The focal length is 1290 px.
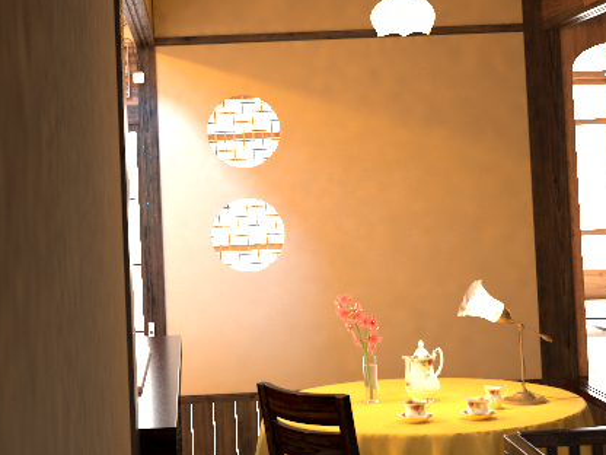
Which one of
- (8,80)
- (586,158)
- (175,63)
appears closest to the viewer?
(8,80)

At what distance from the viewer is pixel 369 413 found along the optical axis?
5297mm

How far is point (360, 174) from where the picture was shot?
7.49m

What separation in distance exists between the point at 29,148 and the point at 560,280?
21.0 ft

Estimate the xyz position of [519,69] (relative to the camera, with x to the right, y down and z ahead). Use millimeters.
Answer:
(1253, -921, 7544)

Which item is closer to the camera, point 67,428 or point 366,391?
point 67,428

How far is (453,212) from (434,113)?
1.91ft

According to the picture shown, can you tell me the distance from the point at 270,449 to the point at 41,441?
10.0 ft

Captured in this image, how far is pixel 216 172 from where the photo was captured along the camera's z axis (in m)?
7.41

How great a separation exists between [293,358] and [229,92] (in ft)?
5.13

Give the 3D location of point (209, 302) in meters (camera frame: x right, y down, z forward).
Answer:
(-0.54, 0.43, 7.43)

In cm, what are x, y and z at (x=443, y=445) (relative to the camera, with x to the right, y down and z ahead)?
(51, 79, 484)

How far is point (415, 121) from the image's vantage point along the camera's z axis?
750 cm

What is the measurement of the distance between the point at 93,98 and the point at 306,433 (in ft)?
6.68

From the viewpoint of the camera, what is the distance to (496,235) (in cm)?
757

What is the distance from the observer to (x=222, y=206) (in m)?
7.42

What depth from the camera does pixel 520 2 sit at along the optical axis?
7532 millimetres

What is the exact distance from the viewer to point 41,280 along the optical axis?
5.08 feet

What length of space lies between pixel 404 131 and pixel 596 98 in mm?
9332

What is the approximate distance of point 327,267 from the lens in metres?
7.49

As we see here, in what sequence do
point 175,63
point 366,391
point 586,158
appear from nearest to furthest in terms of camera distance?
1. point 366,391
2. point 175,63
3. point 586,158

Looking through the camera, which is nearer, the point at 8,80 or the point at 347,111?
the point at 8,80

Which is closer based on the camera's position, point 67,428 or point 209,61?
point 67,428
